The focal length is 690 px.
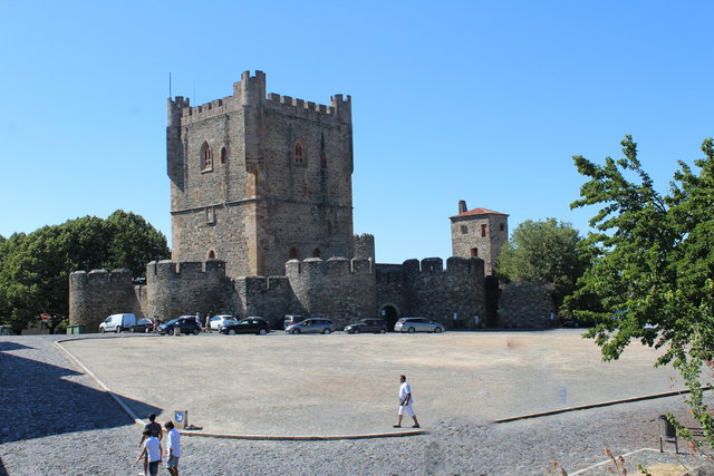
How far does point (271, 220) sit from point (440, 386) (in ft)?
90.3

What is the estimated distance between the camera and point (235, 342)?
29.0 meters

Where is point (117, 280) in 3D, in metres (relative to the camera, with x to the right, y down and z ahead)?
(-14.29, 2.53, 41.12)

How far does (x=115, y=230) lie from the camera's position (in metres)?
53.0

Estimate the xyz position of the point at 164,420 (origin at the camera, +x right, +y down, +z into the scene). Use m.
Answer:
(-4.03, 3.83, 14.41)

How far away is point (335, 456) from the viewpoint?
40.5 feet

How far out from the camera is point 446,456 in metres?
12.4

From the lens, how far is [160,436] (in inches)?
461

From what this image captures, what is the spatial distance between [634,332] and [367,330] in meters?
24.0

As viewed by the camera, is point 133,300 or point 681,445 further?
point 133,300

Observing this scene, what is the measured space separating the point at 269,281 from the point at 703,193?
89.8ft

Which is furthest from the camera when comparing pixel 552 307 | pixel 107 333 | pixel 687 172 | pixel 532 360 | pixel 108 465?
pixel 552 307

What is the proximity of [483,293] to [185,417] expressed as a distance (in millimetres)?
31359

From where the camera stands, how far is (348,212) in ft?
161

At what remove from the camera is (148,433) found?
1129 cm

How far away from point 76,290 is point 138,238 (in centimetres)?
1294

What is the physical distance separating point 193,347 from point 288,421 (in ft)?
43.3

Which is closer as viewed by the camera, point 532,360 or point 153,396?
point 153,396

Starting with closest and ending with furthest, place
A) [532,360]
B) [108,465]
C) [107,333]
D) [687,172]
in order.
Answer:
[108,465] → [687,172] → [532,360] → [107,333]

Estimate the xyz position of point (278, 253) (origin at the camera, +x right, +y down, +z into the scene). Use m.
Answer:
(-5.09, 1.01, 44.56)

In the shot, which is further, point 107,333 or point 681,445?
point 107,333

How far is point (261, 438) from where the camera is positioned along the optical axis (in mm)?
13359

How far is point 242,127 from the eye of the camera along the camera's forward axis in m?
44.2
